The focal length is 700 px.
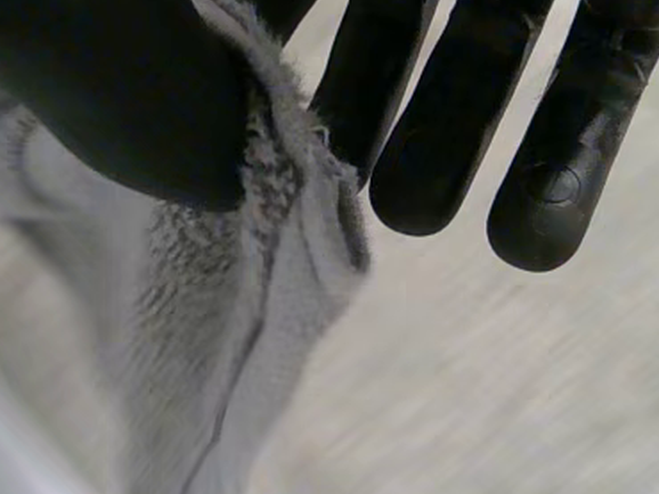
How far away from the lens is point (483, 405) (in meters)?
0.54

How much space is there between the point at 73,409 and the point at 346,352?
0.779ft

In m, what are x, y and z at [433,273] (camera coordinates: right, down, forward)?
(0.082, 0.021, 0.556)

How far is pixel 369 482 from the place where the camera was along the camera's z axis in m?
0.55

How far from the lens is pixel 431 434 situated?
0.54 m

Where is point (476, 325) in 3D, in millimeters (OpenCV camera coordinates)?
(114, 61, 547)

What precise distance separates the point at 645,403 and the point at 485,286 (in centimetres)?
14.5

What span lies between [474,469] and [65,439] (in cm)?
33.8

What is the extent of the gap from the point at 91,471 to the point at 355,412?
0.23 meters

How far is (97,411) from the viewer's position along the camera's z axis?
0.58 metres

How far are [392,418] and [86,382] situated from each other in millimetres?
259

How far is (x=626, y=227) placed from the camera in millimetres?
539

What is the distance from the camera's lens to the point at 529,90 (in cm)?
55.5

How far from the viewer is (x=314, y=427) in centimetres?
55.7

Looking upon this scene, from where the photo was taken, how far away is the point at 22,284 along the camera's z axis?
0.60 metres

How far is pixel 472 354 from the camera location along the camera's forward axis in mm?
546

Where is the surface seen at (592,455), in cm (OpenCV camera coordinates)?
(19.6, 15.6, 52.6)
